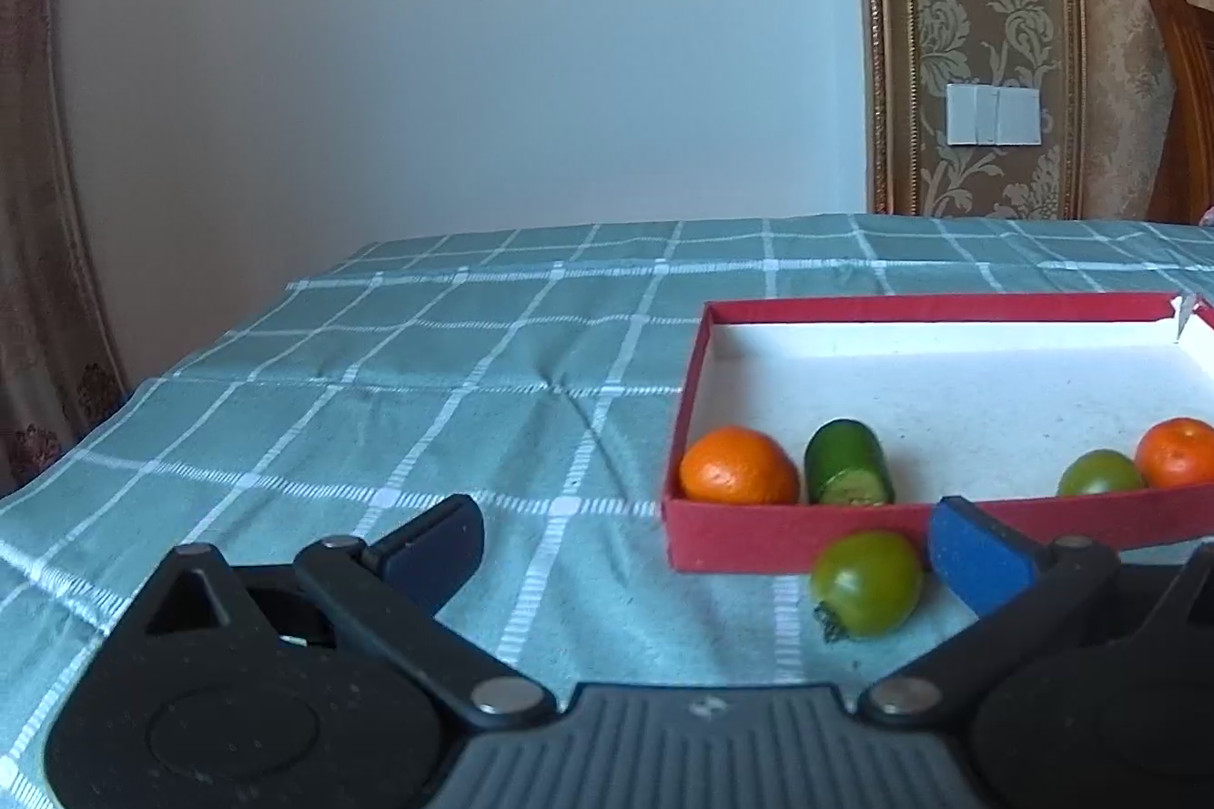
Between saying the green fruit at x=867, y=584 is on the photo's right and saying it is on the photo's left, which is the mistake, the second or the first?
A. the second B. the first
Answer: A.
If you swept your gaze across the photo from one side edge to the other, which edge, left or right, should you start from to reach the green fruit at x=867, y=584 as early as possible?
A. left B. right
Answer: B.
